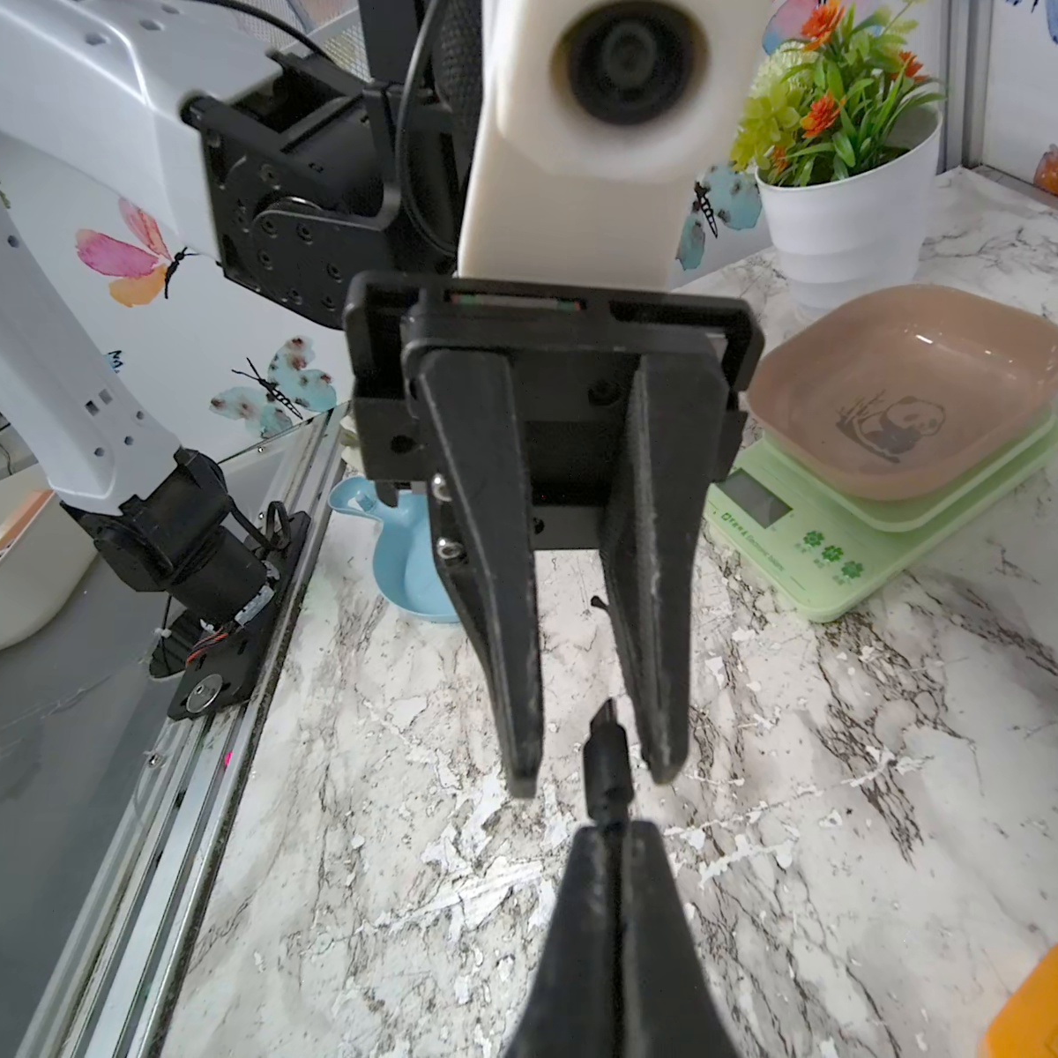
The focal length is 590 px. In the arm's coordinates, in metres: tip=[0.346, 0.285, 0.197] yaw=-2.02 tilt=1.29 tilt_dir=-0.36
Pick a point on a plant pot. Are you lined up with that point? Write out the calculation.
Plant pot: pixel (847, 230)
Going straight down, the gripper lands at: (760, 1053)
Error right in the image ≈ 0.150 m
Error up in the image ≈ 0.407 m
Image right, in the arm's axes = (cos(yaw), sin(yaw)) = (cos(-2.02), sin(-2.02)) = (-0.434, -0.901)
Image up, in the arm's axes = (-sin(yaw), cos(yaw)) = (0.901, -0.434)
Move = error right × image right + error up × image up = 0.150 × (-0.434, -0.901) + 0.407 × (0.901, -0.434) = (0.302, -0.312) m
Goal = tip + move = (0.346, 0.285) + (0.302, -0.312) = (0.648, -0.027) m
Distance to move = √(0.302² + (-0.312)²) = 0.434 m
Lined up (within 0.02 m)? 0.434 ≥ 0.02, so no
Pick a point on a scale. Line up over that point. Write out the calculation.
Scale: pixel (830, 540)
Going straight down, the gripper lands at: (760, 1053)
Error right in the image ≈ 0.080 m
Error up in the image ≈ 0.202 m
Image right, in the arm's axes = (cos(yaw), sin(yaw)) = (cos(-2.02), sin(-2.02)) = (-0.434, -0.901)
Image up, in the arm's axes = (-sin(yaw), cos(yaw)) = (0.901, -0.434)
Move = error right × image right + error up × image up = 0.080 × (-0.434, -0.901) + 0.202 × (0.901, -0.434) = (0.147, -0.160) m
Goal = tip + move = (0.346, 0.285) + (0.147, -0.160) = (0.493, 0.125) m
Distance to move = √(0.147² + (-0.160)²) = 0.217 m
Lined up before moving (within 0.02 m)? 0.217 ≥ 0.02, so no
